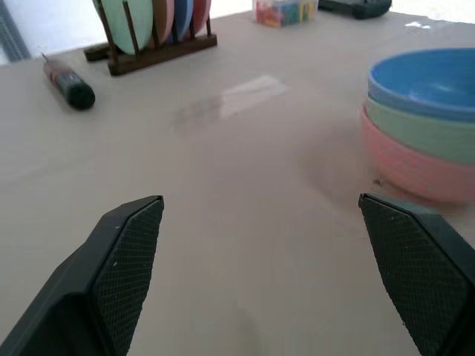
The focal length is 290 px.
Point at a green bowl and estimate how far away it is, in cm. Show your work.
Position in the image: (446, 140)
Endpoints: (416, 150), (425, 116)
Apparent size = sqrt((425 - 416)**2 + (150 - 116)**2) = 35 px
True size ~ 2.2 cm
Distance from the camera = focal length * true size / apparent size = 290 * 2.2 / 35 = 18.2 cm
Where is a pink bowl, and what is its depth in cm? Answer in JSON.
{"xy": [433, 178], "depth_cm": 18.8}
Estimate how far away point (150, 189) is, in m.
0.26
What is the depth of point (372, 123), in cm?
21.5
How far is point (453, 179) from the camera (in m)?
0.18
